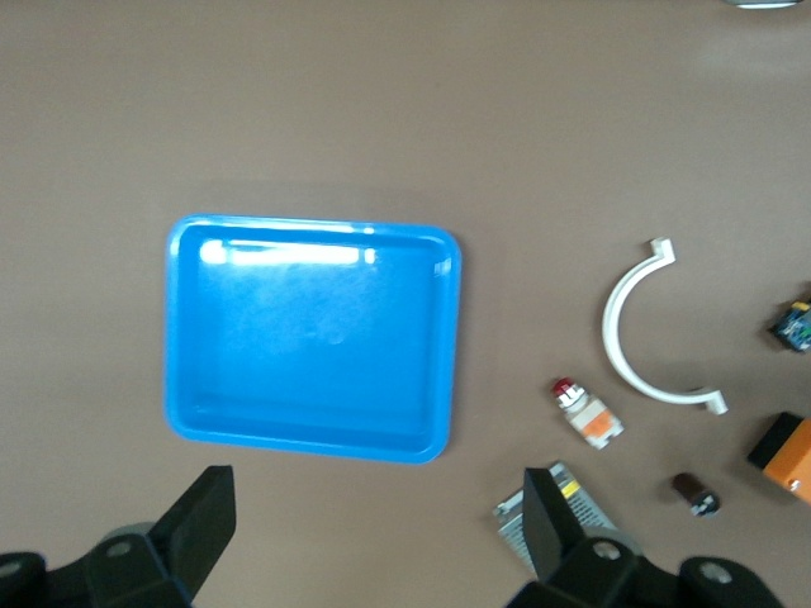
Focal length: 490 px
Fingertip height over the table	0.407 m
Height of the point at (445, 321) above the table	0.028 m
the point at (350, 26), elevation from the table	0.000 m
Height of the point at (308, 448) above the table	0.025 m
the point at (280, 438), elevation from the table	0.022 m
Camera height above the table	0.564 m
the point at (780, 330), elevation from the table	0.022 m
